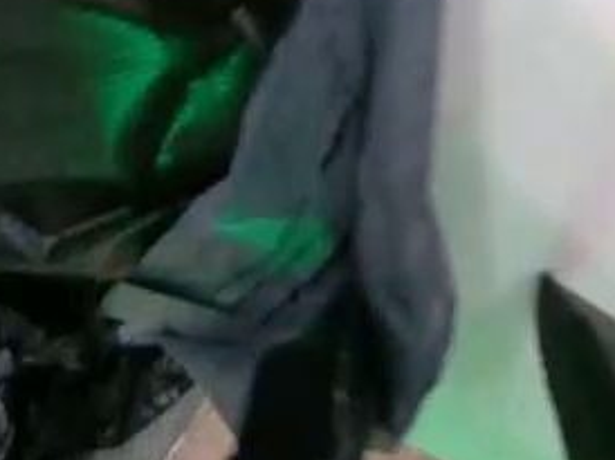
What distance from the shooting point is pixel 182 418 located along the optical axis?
0.85m

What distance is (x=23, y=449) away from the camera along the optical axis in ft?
3.07

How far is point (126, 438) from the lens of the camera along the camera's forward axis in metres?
0.91

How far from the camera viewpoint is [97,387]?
0.92m
